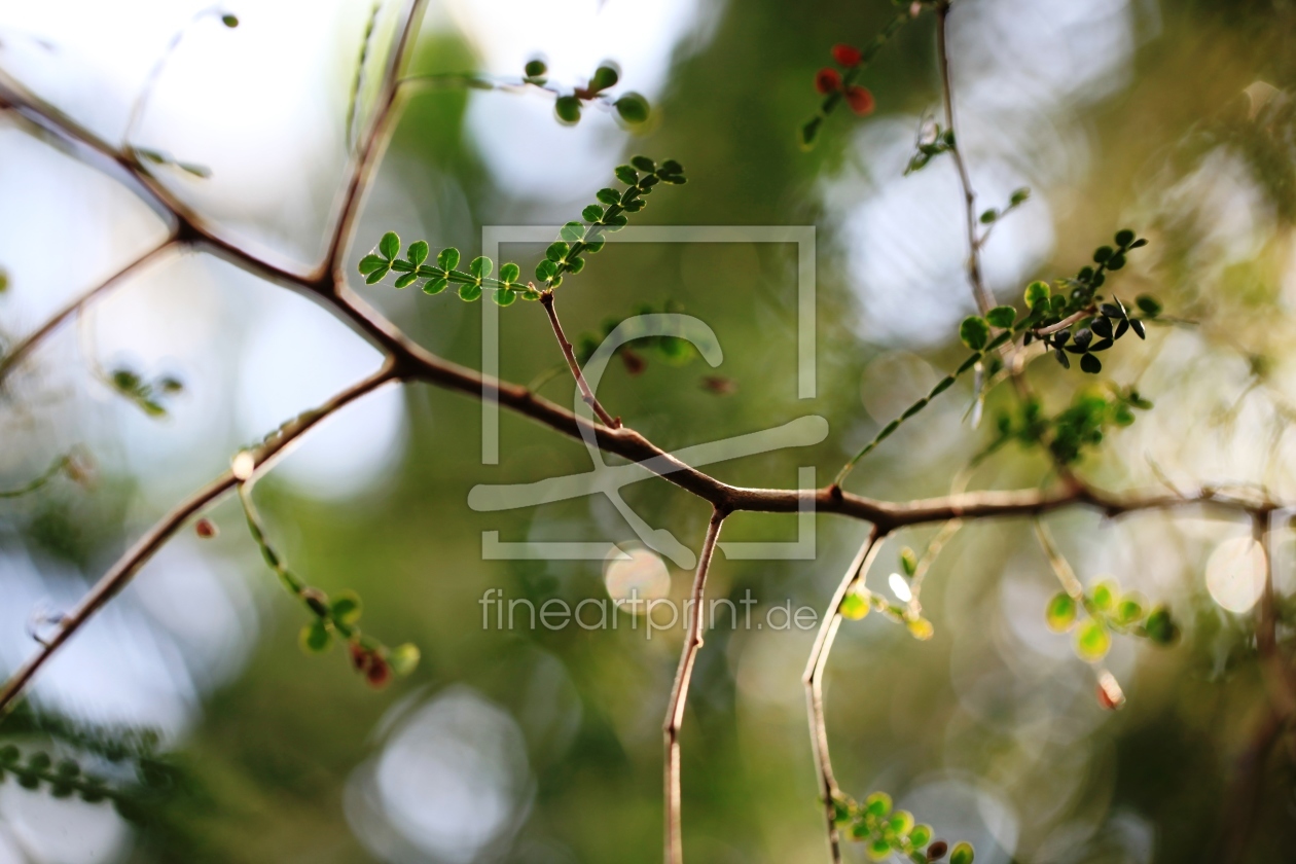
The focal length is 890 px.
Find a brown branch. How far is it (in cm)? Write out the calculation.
Location: (574, 364)
Edges: (541, 293), (609, 428)
Span in the image = √((609 − 541)² + (428 − 293)²) = 151 px
True span ≈ 2.7 cm
Depth = focal length × true span / span in the image = 890 × 2.7 / 151 = 15.9 cm
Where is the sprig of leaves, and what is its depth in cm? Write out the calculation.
Location: (553, 254)
Edges: (367, 283), (683, 181)
Span in the image = √((683 − 367)² + (283 − 181)²) = 332 px
True span ≈ 6.1 cm
Depth = focal length × true span / span in the image = 890 × 6.1 / 332 = 16.4 cm
